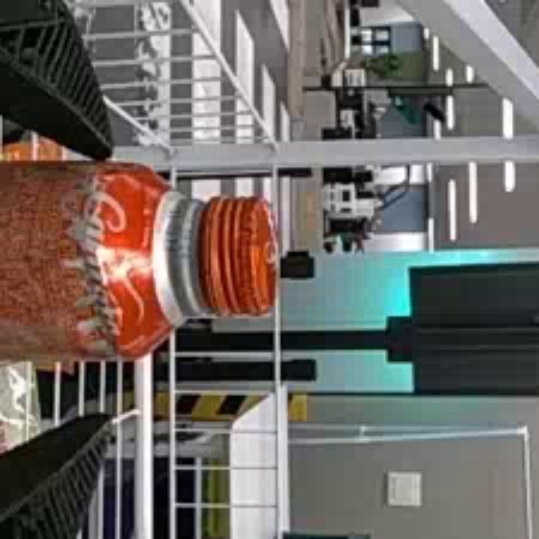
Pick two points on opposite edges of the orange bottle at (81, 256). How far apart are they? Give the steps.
True span ≈ 5.8 cm
Endpoints: (81, 161), (81, 358)
Span in pixels = 358 - 161 = 197 px
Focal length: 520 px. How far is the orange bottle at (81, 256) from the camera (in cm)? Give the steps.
Distance = focal length × true span / span in pixels = 520 × 5.8 / 197 = 15.3 cm
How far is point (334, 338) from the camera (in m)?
1.228
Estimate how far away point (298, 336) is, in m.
1.231
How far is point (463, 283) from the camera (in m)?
1.297
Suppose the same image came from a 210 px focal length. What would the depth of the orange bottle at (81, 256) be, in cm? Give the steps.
Distance = focal length × true span / span in pixels = 210 × 5.8 / 197 = 6.2 cm
